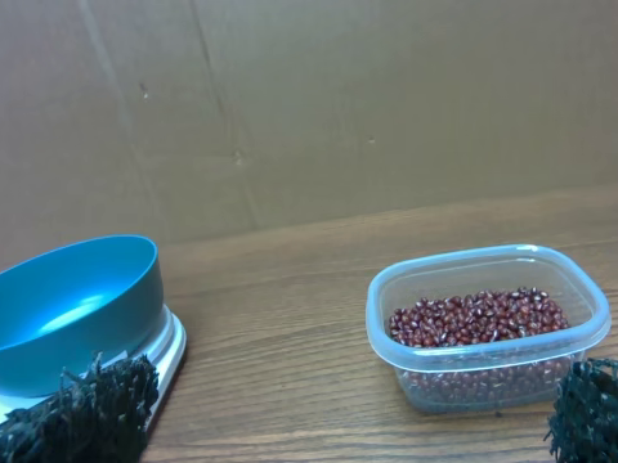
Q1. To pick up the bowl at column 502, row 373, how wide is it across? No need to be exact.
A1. around 15 centimeters

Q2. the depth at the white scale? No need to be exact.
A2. around 37 centimeters

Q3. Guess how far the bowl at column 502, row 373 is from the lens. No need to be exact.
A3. around 26 centimeters

